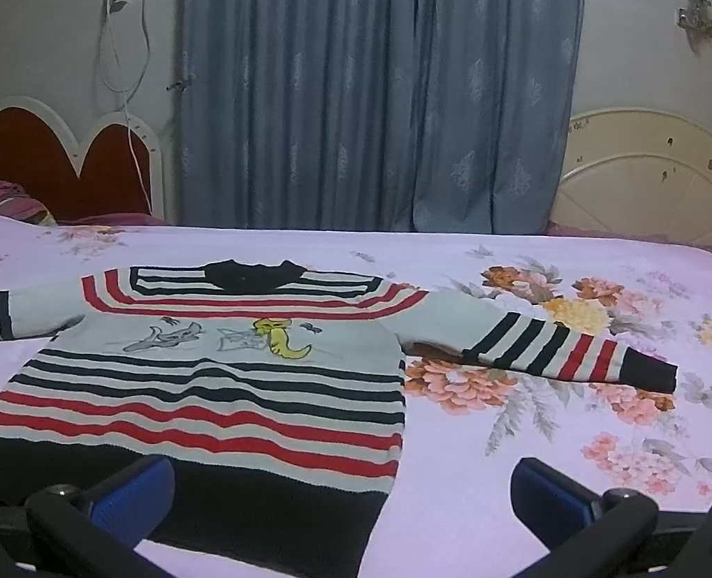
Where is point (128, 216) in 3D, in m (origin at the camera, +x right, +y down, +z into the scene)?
(-0.896, -0.305, 1.910)

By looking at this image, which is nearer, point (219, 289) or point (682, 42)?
point (219, 289)

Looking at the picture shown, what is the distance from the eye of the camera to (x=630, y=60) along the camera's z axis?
5.669 feet

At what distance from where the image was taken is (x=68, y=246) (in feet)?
2.777

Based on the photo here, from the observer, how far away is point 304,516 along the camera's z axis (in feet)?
1.136

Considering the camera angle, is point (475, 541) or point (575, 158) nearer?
point (475, 541)

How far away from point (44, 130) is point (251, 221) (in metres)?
0.990

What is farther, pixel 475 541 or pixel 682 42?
pixel 682 42

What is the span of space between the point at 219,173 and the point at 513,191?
108.8 centimetres

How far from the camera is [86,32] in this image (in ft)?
5.676

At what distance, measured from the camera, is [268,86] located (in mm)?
1770

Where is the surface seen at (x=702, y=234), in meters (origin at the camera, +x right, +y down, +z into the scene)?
(1.528, -0.279, 1.923)

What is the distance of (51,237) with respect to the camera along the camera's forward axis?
2.875 feet

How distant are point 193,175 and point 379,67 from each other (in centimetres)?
80.0

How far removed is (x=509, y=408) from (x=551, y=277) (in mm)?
391

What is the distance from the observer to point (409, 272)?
80.5cm

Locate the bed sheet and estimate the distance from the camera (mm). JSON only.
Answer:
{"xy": [476, 498], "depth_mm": 370}

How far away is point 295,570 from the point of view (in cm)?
30.0
